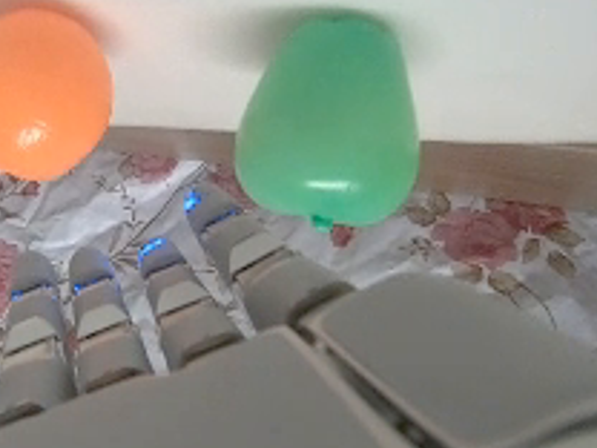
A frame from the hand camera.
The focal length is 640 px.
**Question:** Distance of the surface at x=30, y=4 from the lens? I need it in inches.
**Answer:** Approx. 10.6 in.

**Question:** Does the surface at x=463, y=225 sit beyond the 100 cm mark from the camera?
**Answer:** No.

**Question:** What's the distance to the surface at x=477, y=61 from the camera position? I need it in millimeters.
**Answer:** Approx. 291 mm.

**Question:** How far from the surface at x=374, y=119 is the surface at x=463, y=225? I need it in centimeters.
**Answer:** Approx. 36.3 cm.

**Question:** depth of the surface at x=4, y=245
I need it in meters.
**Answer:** Approx. 0.616 m.

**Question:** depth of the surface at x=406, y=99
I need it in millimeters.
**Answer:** Approx. 259 mm.

